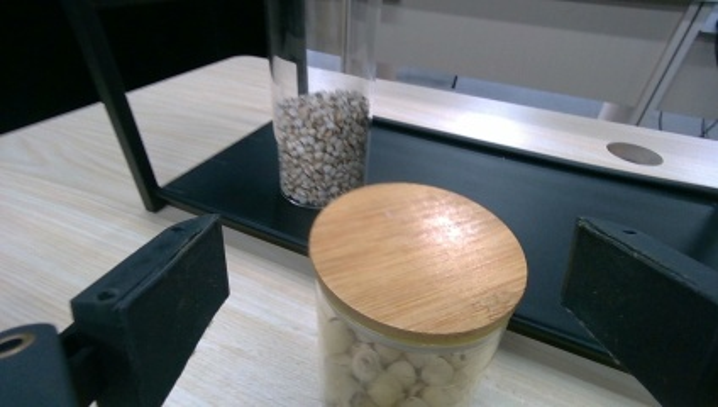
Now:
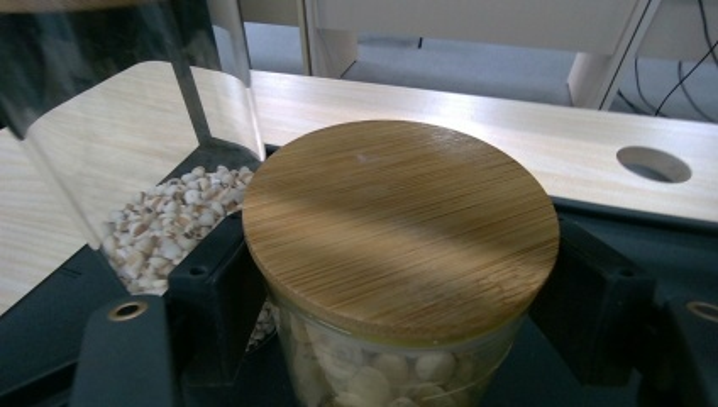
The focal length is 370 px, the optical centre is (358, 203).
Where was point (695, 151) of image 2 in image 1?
[670, 150]
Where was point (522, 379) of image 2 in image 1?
hidden
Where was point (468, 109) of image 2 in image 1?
[489, 107]
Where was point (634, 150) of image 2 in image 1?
[621, 144]
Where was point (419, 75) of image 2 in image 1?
hidden
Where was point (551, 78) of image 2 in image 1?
hidden
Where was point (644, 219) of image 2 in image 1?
[616, 179]
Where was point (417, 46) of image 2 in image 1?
[451, 86]
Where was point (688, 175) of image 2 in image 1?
[659, 162]
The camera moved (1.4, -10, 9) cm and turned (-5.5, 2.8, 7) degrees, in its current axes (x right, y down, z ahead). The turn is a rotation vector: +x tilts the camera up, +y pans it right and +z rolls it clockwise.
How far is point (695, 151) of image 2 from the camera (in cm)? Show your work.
Match in image 1: (670, 150)
Lens distortion: small
Without the rotation = (670, 150) rotated by (5.5, -2.8, -7) degrees = (636, 80)
Shift in y = 80 - 151 = -71 px
Pixels from centre = 80 - 203 = -123 px
Depth = (focal length · move down - pixels from centre · move ahead) / shift = (370 · (-10) - (-123) · 9) / (-71) = (-3700 - (-1107)) / (-71) = -2593 / (-71) = 36.5 cm
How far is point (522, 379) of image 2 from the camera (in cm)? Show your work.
Match in image 1: hidden, so can't triangulate
Estimated depth ≈ 19.1 cm
